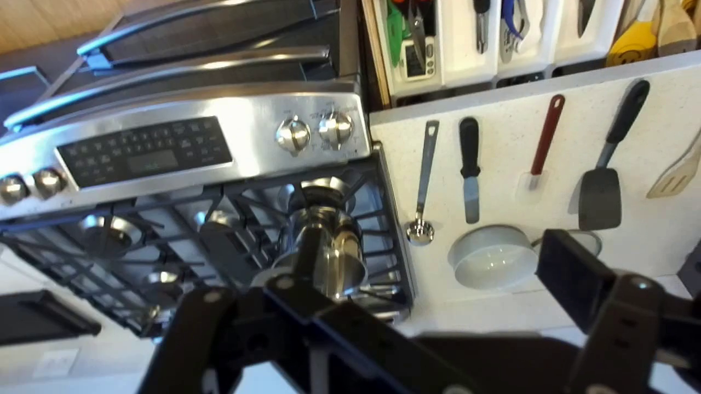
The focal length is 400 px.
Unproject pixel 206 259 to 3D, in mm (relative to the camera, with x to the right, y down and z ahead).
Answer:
(-335, 137, 909)

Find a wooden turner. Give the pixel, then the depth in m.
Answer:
[679,172], 0.738 m

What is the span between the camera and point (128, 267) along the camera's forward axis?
930mm

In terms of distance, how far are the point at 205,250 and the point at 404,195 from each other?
1.496ft

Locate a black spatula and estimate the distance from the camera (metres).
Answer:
[601, 197], 0.740 metres

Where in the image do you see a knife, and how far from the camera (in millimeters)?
(470,158), 693 millimeters

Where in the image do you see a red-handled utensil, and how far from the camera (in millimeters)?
(547, 134), 663 millimeters

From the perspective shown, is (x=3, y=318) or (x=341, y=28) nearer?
(x=341, y=28)

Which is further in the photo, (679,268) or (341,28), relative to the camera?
(679,268)

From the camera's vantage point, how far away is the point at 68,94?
2.574 feet

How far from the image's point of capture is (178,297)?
40.97 inches

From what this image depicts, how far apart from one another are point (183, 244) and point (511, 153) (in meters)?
0.686

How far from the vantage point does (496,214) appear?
82.3cm

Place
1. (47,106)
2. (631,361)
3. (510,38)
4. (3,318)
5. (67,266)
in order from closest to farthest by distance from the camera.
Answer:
(631,361) → (510,38) → (47,106) → (67,266) → (3,318)

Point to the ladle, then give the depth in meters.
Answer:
(425, 169), 0.722 meters

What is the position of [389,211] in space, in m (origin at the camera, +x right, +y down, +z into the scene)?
(0.068, 0.025, 0.770)

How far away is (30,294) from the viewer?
1.002m

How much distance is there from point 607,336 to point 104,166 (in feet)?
2.476

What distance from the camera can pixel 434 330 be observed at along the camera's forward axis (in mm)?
1106

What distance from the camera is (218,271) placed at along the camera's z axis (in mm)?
949

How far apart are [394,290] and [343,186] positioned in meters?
0.399

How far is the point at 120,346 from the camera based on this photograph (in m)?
1.246
